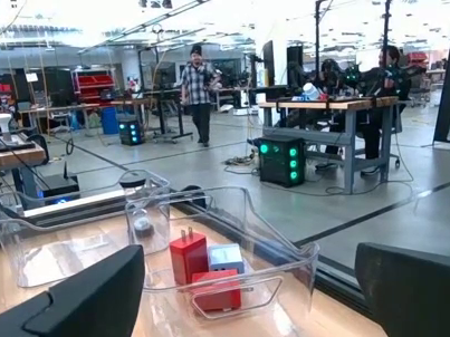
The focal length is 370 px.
the red block at (189, 247) forward distance from tips along the approach axis: 32.3 cm
the red block at (189, 247) lateral offset from the fingertips: 5.3 cm to the left
